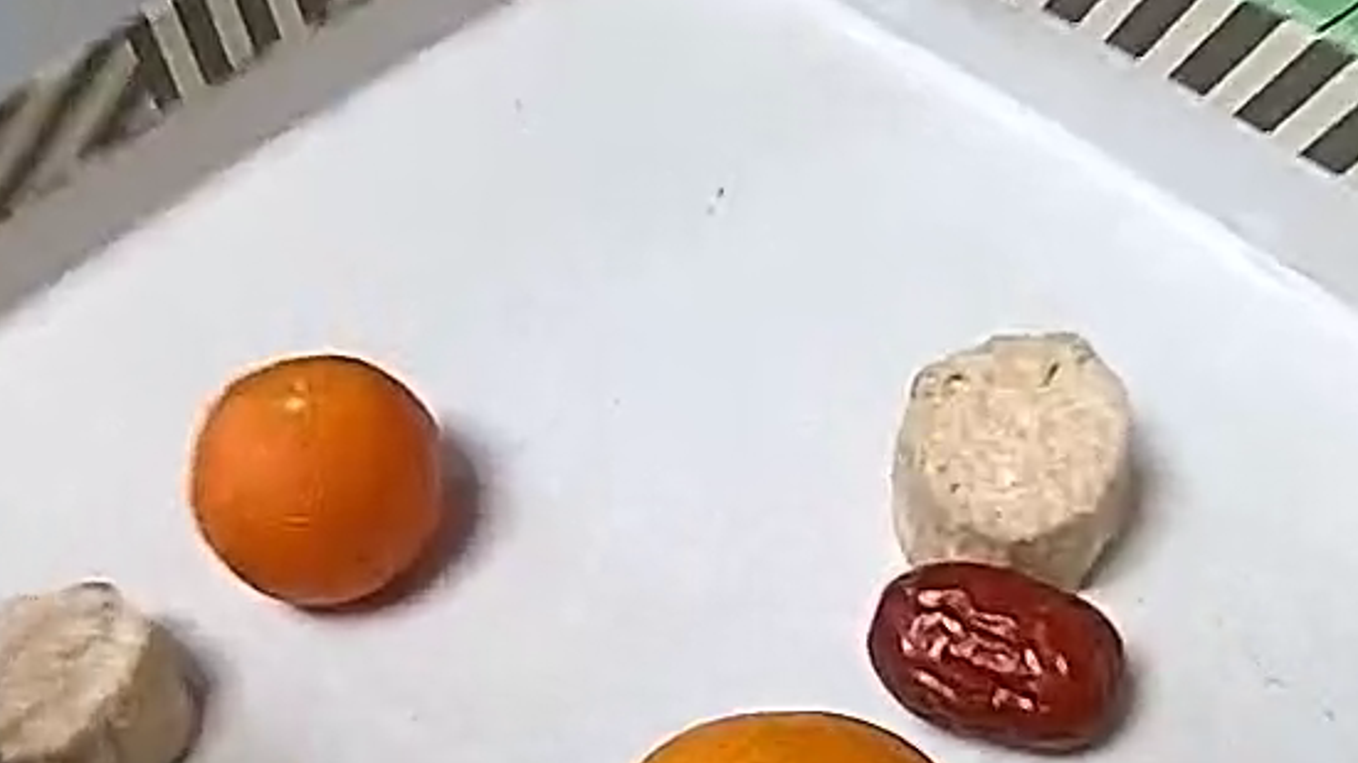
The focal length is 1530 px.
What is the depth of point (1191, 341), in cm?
20.4
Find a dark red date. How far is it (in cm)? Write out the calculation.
Location: (983, 648)
Edge pixels: (875, 615), (1121, 696)
Size in the image = sqrt((1121 - 875)**2 + (696 - 615)**2) = 259 px
True size ~ 2.9 cm
Depth = focal length * true size / size in the image = 1530 * 2.9 / 259 = 17.1 cm
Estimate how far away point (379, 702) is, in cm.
18.4
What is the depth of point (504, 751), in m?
0.18
